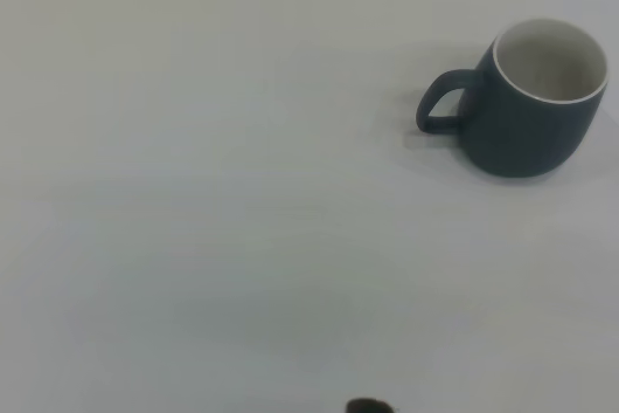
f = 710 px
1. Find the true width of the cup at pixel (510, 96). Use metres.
0.090 m
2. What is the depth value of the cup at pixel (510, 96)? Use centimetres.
48.4 cm
